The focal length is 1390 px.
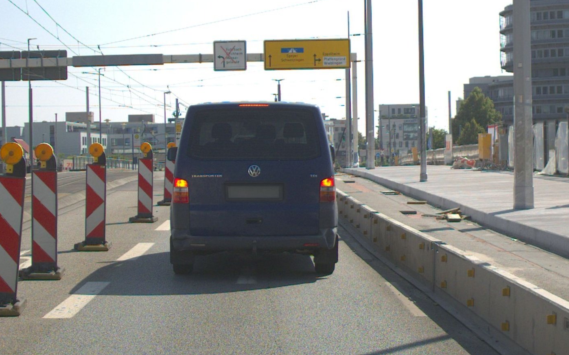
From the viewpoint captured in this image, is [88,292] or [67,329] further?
[88,292]

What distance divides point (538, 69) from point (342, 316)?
51.4 feet

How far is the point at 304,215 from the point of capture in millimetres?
14875

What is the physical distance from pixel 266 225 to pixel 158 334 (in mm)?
3874

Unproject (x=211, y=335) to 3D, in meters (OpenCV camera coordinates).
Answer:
(-0.58, 1.24, 11.06)

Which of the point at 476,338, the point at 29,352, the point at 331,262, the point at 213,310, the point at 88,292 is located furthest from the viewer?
the point at 331,262

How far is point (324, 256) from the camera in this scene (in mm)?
15411

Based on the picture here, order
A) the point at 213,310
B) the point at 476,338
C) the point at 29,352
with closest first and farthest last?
the point at 29,352 → the point at 476,338 → the point at 213,310

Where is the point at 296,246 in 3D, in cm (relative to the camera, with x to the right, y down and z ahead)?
(12, 73, 1478)

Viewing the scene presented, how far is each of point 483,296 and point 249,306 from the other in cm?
257

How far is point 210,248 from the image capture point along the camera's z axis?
14.8m

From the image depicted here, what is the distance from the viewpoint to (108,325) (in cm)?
1163

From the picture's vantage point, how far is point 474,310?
11.7m

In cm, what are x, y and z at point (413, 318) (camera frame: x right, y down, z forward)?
(112, 122, 1209)

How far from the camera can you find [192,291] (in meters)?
14.3

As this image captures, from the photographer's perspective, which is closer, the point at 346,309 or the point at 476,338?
the point at 476,338

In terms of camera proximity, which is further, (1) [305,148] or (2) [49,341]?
(1) [305,148]

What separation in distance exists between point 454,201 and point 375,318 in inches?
838

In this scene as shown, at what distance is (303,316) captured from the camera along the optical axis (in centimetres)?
1220

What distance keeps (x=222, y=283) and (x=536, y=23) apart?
13.6 m

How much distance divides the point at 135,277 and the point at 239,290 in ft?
5.90

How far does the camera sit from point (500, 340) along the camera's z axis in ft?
34.3

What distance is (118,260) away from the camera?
59.0ft
